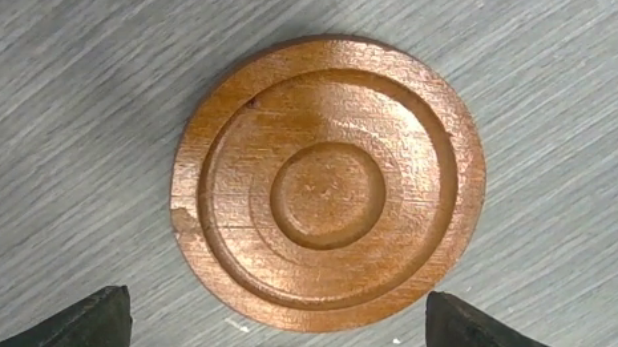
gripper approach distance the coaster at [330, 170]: 6.2 centimeters.
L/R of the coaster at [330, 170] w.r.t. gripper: Right.
